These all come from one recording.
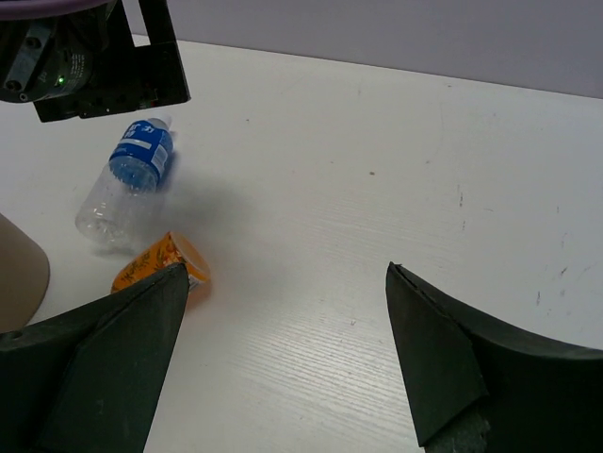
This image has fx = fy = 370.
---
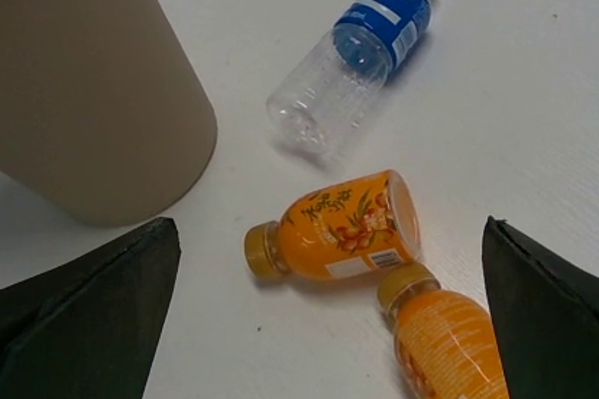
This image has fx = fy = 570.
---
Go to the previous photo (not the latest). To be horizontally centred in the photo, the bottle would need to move right.
